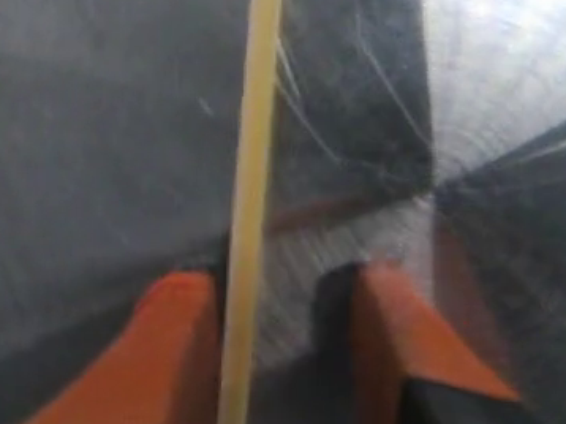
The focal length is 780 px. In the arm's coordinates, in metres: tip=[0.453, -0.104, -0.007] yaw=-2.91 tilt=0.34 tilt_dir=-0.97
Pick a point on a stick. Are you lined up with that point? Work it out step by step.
Stick: pixel (263, 53)
Where the gripper would land: (302, 298)
Error right in the image ≈ -0.007 m
Error up in the image ≈ 0.041 m
Image right, in the arm's axes = (cos(yaw), sin(yaw)) = (cos(-2.91), sin(-2.91)) = (-0.973, -0.230)
Image up, in the arm's axes = (-sin(yaw), cos(yaw)) = (0.230, -0.973)
Move = error right × image right + error up × image up = -0.007 × (-0.973, -0.230) + 0.041 × (0.230, -0.973) = (0.016, -0.038) m
Goal = tip + move = (0.453, -0.104) + (0.016, -0.038) = (0.469, -0.142) m
Length of the move = √(0.016² + (-0.038)²) = 0.041 m
Lined up (within 0.02 m)? 0.041 ≥ 0.02, so no
